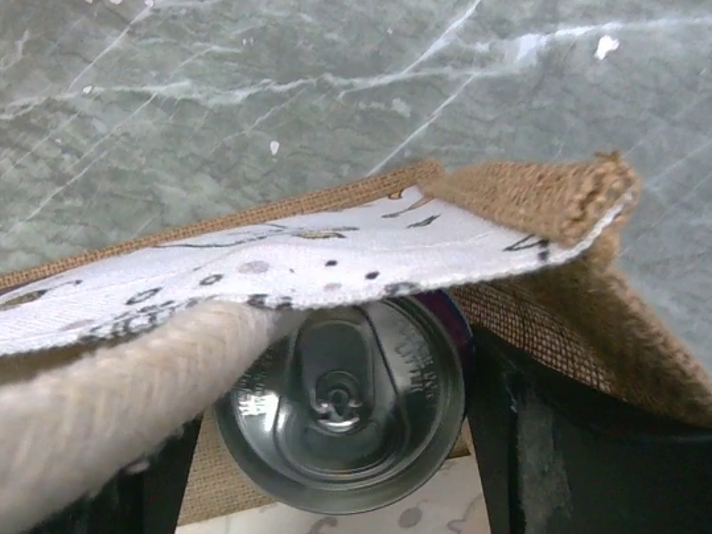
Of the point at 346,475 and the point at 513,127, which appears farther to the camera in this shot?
the point at 513,127

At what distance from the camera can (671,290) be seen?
22.6 centimetres

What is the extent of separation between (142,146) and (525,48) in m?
0.162

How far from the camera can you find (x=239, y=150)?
0.703 ft

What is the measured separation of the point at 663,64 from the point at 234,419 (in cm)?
21.6

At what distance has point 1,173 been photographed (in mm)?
214

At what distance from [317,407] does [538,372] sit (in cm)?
4.8

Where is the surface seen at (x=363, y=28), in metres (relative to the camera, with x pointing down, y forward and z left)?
(-0.096, 0.208, -0.003)

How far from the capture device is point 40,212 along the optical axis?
8.53 inches

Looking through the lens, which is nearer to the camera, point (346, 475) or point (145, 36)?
point (346, 475)

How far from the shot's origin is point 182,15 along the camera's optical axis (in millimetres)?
206

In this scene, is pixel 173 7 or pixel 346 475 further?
pixel 173 7

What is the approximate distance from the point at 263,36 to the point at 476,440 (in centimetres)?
17.0

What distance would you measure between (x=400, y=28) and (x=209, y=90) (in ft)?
0.267

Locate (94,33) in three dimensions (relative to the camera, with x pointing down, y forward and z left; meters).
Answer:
(-0.094, 0.207, 0.105)

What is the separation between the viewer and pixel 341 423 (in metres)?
0.118

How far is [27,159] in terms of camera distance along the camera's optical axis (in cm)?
21.4

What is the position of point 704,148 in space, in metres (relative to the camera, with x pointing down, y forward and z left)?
(-0.050, 0.217, -0.147)

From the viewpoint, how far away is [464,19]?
0.208 metres

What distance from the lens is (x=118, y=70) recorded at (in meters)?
0.209

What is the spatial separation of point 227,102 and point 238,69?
0.014m
